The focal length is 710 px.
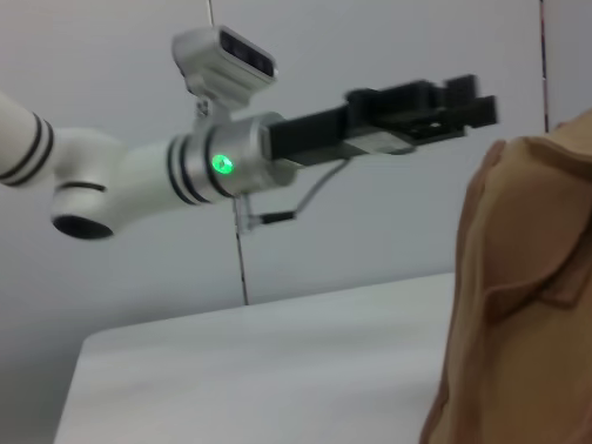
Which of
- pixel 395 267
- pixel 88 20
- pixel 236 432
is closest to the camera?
pixel 236 432

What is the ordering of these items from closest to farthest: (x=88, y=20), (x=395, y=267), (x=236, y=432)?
(x=236, y=432) < (x=88, y=20) < (x=395, y=267)

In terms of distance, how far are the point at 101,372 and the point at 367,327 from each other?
0.266 metres

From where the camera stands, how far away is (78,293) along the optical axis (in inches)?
33.09

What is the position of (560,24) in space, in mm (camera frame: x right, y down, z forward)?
(312, -233, 846)

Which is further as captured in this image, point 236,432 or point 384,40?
point 384,40

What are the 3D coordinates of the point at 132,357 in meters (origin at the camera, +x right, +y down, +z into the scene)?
(-0.163, 0.135, 0.711)

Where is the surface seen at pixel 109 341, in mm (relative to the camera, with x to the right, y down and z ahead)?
(-201, 129, 768)

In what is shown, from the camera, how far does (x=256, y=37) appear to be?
0.818 meters

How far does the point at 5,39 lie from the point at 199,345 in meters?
0.393

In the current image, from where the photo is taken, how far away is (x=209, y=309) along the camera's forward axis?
867 mm

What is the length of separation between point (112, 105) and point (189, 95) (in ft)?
0.287

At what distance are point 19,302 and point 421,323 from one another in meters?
0.462

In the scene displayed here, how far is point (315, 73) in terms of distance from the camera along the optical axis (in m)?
0.837

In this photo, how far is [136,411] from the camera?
587 mm

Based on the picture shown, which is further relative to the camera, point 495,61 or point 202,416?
point 495,61

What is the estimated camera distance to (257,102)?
2.726 ft

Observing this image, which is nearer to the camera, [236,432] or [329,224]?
[236,432]

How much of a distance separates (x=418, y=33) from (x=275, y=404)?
0.492 meters

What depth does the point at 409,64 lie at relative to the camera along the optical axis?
2.807 ft

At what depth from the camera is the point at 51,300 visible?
2.747 feet

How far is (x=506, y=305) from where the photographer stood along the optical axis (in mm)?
346

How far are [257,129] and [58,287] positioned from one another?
0.433 m
